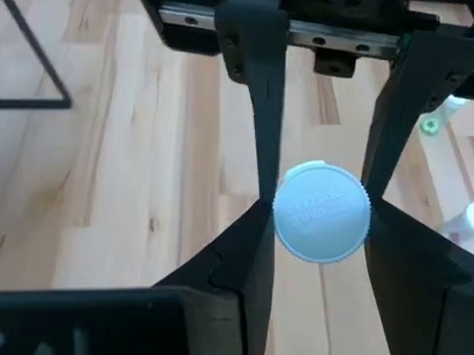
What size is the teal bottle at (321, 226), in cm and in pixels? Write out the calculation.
True size ≈ 2.6 cm
Edges: (321, 160), (321, 263)
Size in pixels = 263 - 160 = 103 px
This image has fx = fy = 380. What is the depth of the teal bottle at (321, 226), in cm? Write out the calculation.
Depth = focal length × true size / size in pixels = 380 × 2.6 / 103 = 9.6 cm
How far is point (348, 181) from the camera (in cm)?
9.8
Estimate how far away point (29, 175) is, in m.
0.335
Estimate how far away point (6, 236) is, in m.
0.307
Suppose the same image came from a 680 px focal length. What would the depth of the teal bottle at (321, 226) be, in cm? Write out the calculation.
Depth = focal length × true size / size in pixels = 680 × 2.6 / 103 = 17.2 cm
